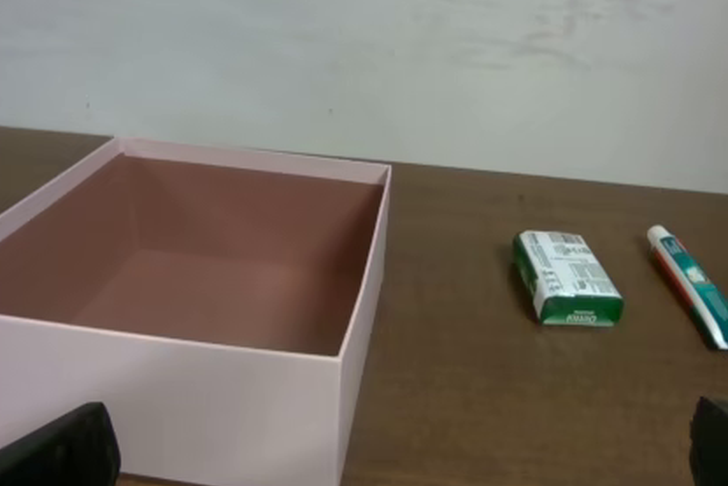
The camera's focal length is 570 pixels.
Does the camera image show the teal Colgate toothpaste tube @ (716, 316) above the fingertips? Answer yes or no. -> Yes.
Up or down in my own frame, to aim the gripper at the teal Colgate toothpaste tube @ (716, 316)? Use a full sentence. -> In the end effector's frame, the vertical direction toward the teal Colgate toothpaste tube @ (716, 316) is down.
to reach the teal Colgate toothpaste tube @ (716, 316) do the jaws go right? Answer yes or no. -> Yes.
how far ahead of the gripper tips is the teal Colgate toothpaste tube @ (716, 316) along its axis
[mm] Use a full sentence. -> To be level with the teal Colgate toothpaste tube @ (716, 316), the gripper must still advance 267 millimeters.
